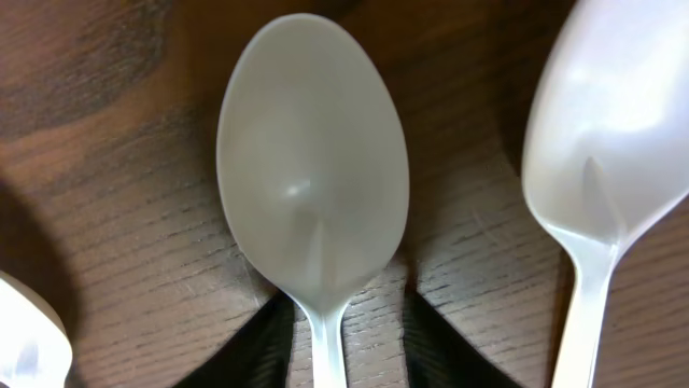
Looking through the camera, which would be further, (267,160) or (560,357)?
(560,357)

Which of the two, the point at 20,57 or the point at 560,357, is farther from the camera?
the point at 560,357

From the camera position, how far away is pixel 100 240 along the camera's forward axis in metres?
0.088

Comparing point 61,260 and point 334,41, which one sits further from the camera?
point 61,260

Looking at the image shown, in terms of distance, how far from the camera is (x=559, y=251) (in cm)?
8.8

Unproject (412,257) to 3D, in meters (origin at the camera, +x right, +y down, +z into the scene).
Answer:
(0.018, 0.016, 0.089)

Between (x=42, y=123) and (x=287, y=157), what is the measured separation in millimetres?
55

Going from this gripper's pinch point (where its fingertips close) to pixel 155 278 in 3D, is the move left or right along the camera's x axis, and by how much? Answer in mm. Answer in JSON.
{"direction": "left", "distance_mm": 50}

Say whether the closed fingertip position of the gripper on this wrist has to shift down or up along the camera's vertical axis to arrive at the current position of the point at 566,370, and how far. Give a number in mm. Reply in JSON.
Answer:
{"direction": "down", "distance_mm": 18}

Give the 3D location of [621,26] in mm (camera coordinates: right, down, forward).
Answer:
(51, -30, 63)

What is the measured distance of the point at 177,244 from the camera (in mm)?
88

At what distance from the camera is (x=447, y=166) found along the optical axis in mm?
79

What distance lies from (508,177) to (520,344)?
54 millimetres

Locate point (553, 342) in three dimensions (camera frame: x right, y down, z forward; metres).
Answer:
(0.062, 0.043, 0.100)

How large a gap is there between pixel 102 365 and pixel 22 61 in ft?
0.292

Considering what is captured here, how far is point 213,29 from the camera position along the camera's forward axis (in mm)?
68

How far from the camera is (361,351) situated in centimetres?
10.3

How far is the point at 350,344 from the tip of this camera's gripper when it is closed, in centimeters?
1.2

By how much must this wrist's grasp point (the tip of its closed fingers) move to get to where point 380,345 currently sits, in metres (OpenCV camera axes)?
(0.012, 0.010, 0.007)

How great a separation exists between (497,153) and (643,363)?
8.5 centimetres

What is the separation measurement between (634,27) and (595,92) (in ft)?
0.039

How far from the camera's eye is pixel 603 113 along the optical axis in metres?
0.069

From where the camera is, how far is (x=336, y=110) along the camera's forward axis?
0.235 feet

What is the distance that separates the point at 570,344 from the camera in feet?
0.327

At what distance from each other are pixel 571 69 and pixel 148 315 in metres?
0.119
